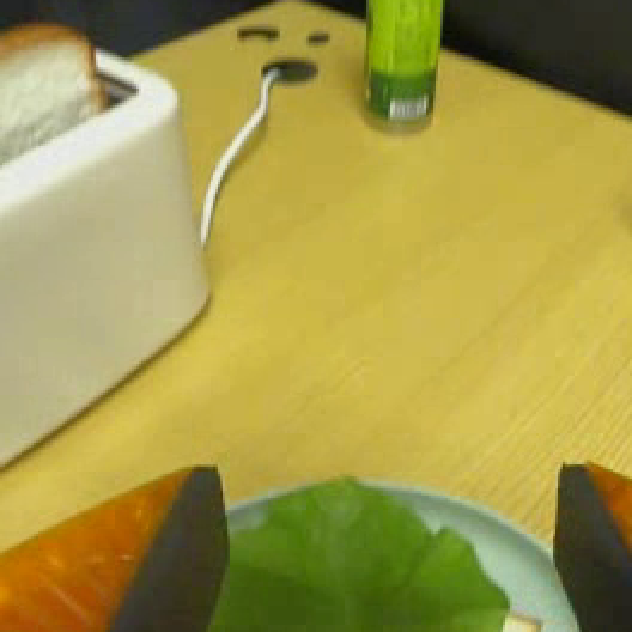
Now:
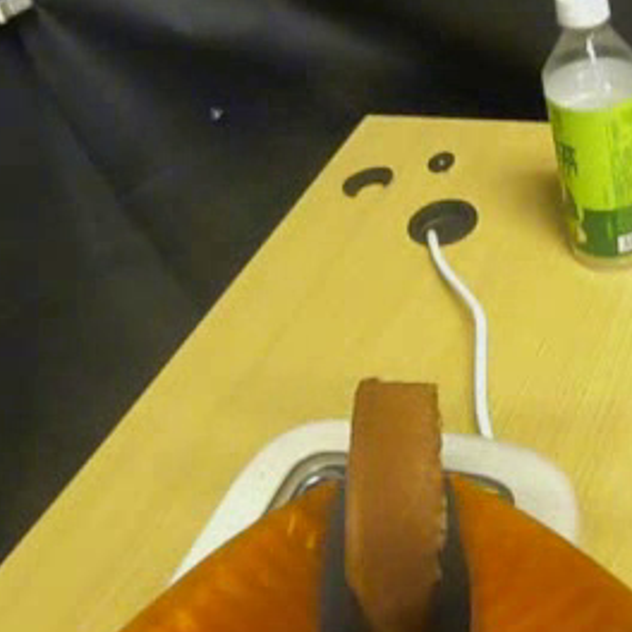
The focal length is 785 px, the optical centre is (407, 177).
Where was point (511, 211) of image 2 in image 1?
[341, 81]
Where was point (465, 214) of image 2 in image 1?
[308, 71]
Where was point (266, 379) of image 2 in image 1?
hidden
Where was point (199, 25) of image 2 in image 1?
out of view
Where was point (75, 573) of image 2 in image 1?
out of view
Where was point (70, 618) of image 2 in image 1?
out of view
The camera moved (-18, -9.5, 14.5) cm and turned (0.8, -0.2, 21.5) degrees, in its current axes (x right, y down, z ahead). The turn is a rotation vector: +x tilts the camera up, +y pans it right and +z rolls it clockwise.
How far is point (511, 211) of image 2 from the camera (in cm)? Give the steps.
In image 1: (341, 81)
Lens distortion: too large to triangulate
Depth by eye ≈ 61.7 cm
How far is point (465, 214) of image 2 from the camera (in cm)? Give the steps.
In image 1: (308, 71)
Lens distortion: too large to triangulate
Depth by eye ≈ 62.9 cm
